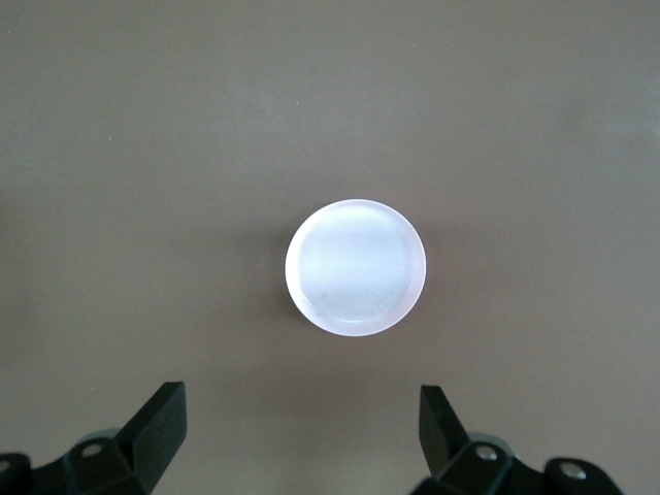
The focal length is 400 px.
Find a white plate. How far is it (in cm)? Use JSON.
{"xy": [356, 258], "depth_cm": 53.8}
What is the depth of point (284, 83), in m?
0.50
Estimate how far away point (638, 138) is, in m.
0.52
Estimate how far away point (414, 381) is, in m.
0.58
